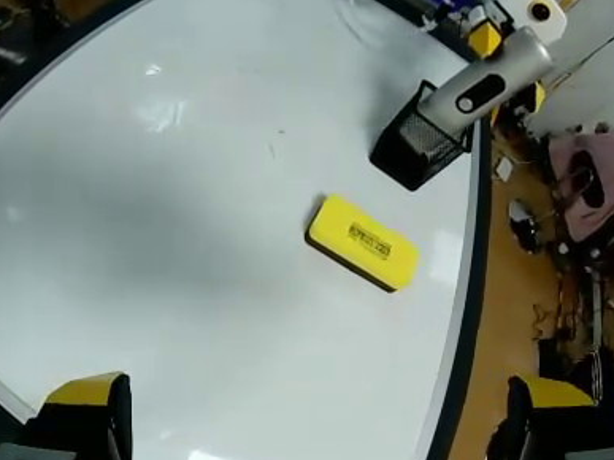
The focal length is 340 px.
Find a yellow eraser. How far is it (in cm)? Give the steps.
Pixel: (345, 232)
Edges: (315, 214), (413, 276)
Apparent size = √((413 - 315)² + (276 - 214)²) = 116 px
Actual size ≈ 11.3 cm
Distance = focal length · actual size / apparent size = 340 · 11.3 / 116 = 33.1 cm
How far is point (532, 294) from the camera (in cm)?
163.1
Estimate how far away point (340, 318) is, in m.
0.299
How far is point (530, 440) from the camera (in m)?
0.055
